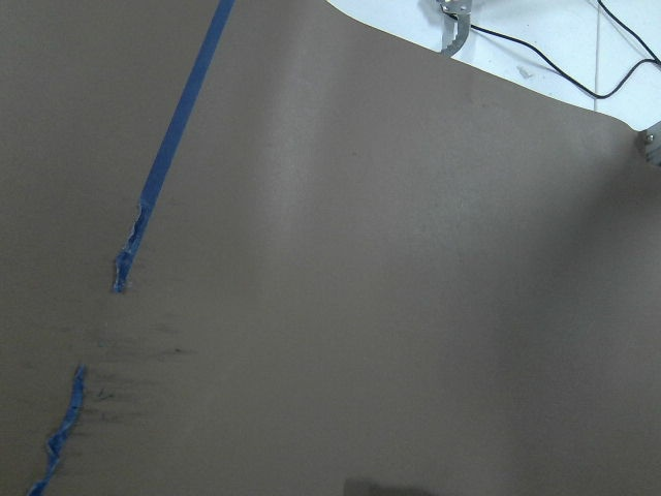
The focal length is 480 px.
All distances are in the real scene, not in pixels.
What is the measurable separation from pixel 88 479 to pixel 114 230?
13.9 cm

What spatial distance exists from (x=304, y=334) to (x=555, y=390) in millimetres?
181

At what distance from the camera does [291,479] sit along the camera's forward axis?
27.7 cm

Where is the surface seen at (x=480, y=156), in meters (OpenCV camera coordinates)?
(0.117, -0.074, 0.376)

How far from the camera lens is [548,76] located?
564mm

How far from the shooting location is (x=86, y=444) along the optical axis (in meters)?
0.256

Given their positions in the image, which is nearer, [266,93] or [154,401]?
[154,401]

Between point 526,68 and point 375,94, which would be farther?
point 526,68

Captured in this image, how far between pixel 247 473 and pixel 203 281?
0.375 feet

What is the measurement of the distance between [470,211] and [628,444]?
19.7cm

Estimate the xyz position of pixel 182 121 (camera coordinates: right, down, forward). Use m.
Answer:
(-0.100, -0.087, 0.322)

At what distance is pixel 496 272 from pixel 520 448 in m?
0.120

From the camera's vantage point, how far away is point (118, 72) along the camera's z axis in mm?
321

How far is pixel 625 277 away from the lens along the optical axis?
37.6 centimetres

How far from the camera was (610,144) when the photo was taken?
413 mm

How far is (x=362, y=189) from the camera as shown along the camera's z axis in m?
0.341

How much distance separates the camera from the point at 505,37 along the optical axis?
0.565 metres

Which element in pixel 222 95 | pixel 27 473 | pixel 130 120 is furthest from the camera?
pixel 222 95

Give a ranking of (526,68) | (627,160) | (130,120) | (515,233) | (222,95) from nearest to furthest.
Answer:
1. (130,120)
2. (222,95)
3. (515,233)
4. (627,160)
5. (526,68)

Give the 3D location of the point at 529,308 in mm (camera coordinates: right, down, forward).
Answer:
(143, 42, 347)

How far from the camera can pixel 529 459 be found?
31.4 centimetres

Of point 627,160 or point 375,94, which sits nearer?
point 375,94

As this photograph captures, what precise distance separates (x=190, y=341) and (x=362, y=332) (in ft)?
0.350
